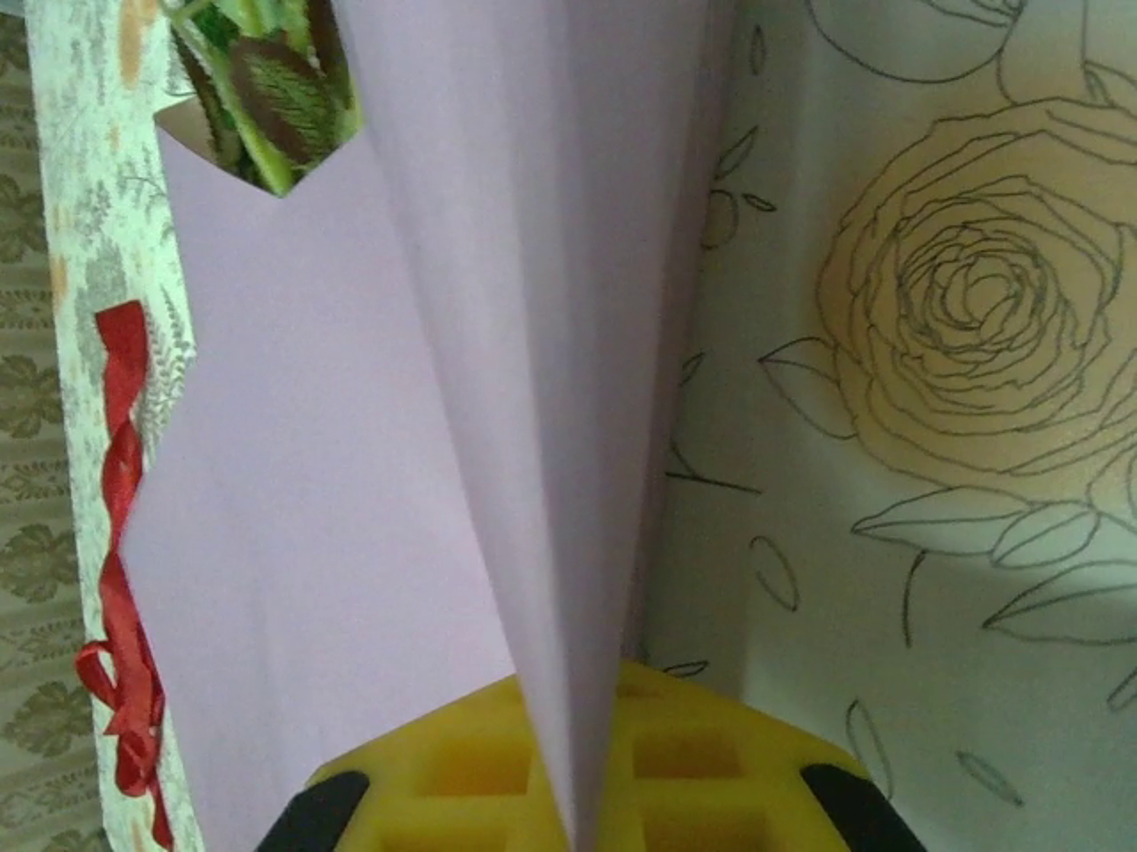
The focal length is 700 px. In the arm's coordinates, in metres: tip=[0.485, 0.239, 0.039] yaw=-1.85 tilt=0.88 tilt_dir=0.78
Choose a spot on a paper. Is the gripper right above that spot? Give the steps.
Paper: pixel (898, 567)
Where the gripper would land: (679, 647)
Gap right in the image ≈ 0.034 m
Gap up in the image ≈ 0.018 m
Image right, in the arm's axes = (cos(yaw), sin(yaw)) = (cos(-1.85), sin(-1.85)) = (-0.276, -0.961)
Image up, in the arm's axes = (-sin(yaw), cos(yaw)) = (0.961, -0.276)
Move = gap right * image right + gap up * image up = 0.034 * (-0.276, -0.961) + 0.018 * (0.961, -0.276) = (0.008, -0.038) m
New position = tip + move = (0.485, 0.239) + (0.008, -0.038) = (0.493, 0.201) m
Length of the move = sqrt(0.008^2 + (-0.038)^2) = 0.039 m
Lined up (within 0.02 m)? 0.039 >= 0.02, so no
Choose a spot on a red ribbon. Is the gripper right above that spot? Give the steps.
Red ribbon: pixel (132, 693)
Where the gripper would land: (679, 647)
Gap right in the image ≈ -0.365 m
Gap up in the image ≈ -0.120 m
Image right, in the arm's axes = (cos(yaw), sin(yaw)) = (cos(-1.85), sin(-1.85)) = (-0.276, -0.961)
Image up, in the arm's axes = (-sin(yaw), cos(yaw)) = (0.961, -0.276)
Move = gap right * image right + gap up * image up = -0.365 * (-0.276, -0.961) + (-0.120) * (0.961, -0.276) = (-0.015, 0.384) m
New position = tip + move = (0.485, 0.239) + (-0.015, 0.384) = (0.470, 0.623) m
Length of the move = sqrt((-0.015)^2 + 0.384^2) = 0.384 m
Lined up (within 0.02 m)? 0.384 >= 0.02, so no
